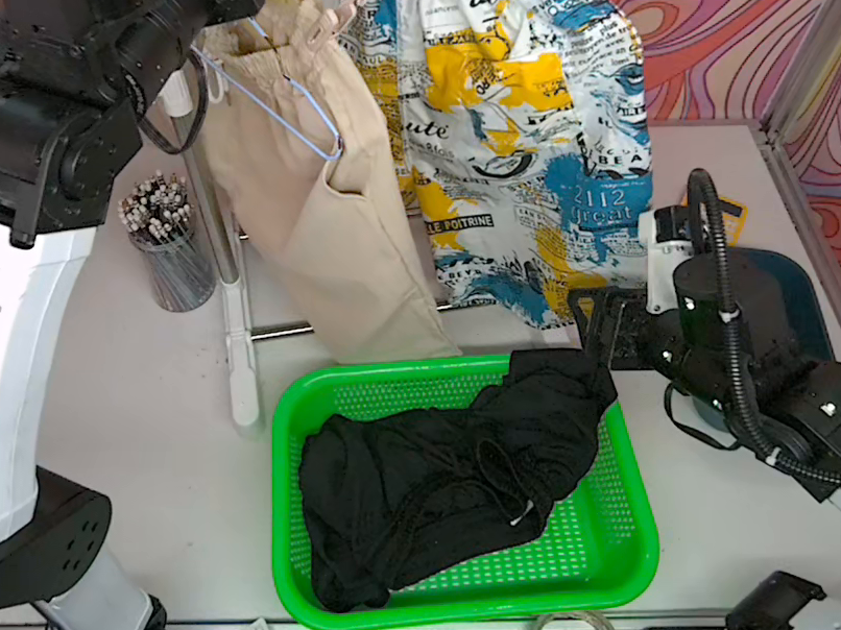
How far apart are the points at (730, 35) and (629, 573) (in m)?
0.782
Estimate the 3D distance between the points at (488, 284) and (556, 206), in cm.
18.4
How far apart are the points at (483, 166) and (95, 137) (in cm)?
48.5
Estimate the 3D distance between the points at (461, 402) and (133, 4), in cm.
63.4
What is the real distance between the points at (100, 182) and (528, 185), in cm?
51.2
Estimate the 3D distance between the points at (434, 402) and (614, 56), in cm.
45.4
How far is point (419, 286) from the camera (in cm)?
72.2
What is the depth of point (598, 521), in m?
0.833
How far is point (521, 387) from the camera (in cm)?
83.2
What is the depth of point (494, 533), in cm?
80.2
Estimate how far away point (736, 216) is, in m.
1.098
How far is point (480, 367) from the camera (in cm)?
85.8
